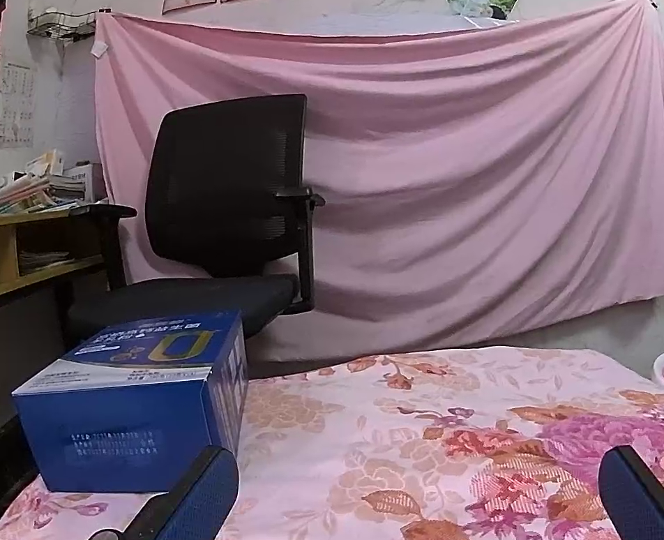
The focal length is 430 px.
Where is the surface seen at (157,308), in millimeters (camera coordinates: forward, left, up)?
(778, 339, -64)

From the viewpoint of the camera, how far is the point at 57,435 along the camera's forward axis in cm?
21.8

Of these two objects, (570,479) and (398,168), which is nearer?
(570,479)

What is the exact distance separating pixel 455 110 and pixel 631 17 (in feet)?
2.664

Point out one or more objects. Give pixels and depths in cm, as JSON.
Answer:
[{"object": "blue box", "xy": [132, 407], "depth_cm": 22.1}, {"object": "flowered cloth", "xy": [411, 485], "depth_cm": 22.2}]

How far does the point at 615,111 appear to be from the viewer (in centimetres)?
109.1

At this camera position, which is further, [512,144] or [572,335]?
[572,335]

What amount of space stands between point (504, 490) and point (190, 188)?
1073 mm

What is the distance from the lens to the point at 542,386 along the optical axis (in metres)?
0.397

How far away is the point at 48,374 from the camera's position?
24.4cm

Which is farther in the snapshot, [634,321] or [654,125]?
[634,321]

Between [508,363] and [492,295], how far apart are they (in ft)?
2.523

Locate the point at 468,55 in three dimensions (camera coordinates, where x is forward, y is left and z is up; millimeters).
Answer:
(1113, -367, 648)

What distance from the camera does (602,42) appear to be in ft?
3.551

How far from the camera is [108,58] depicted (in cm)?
109.1

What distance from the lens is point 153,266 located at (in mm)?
1160

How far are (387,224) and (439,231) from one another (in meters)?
0.148

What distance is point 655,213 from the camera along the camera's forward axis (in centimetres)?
110.5
